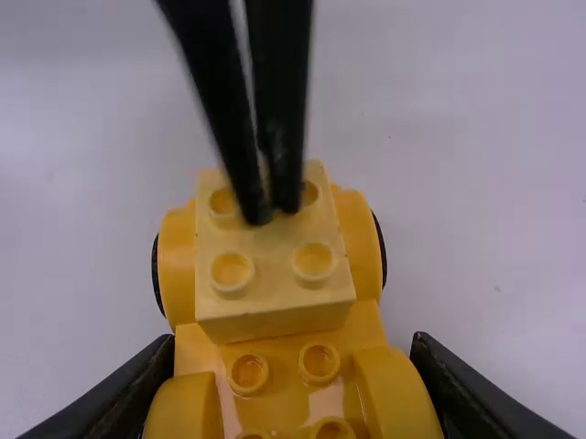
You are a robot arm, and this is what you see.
Operator: How far away from the viewer does the pale yellow brick near x=272, y=267 sit (m)? A rough figure will do.
Robot: 0.07 meters
Operator: how much do we translate the arm in the plane at right angles to the fingers to target the pale yellow brick near x=272, y=267
Answer in m. A rough figure will do.
Robot: Left: 0.01 meters, up: 0.03 meters
